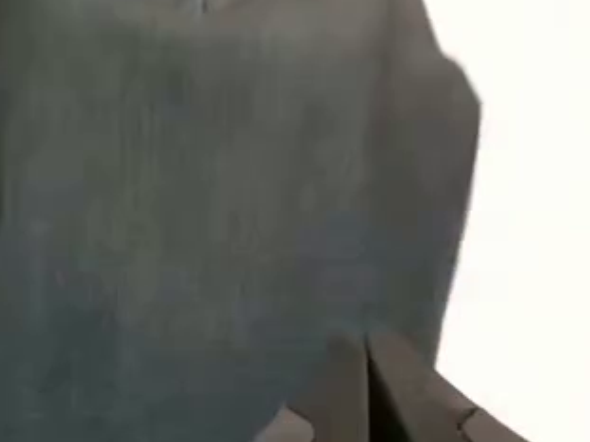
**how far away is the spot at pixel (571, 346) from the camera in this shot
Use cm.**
25.2 cm.

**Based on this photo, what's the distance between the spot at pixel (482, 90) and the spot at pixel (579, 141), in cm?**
5.2 cm.

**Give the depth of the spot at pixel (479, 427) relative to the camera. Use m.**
0.068 m.

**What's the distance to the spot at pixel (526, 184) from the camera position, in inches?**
11.2 in.

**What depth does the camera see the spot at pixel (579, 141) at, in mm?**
294 mm.

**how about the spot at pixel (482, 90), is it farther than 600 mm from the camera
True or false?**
False.

